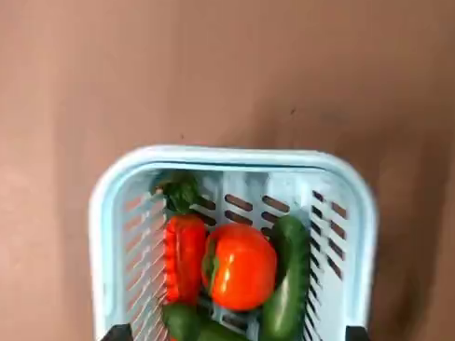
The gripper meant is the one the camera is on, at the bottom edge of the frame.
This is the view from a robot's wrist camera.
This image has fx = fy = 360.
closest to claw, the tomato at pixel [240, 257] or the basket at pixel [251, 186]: the tomato
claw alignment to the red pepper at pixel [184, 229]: 7.1 cm to the left and 0.3 cm up
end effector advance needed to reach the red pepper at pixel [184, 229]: 21.4 cm
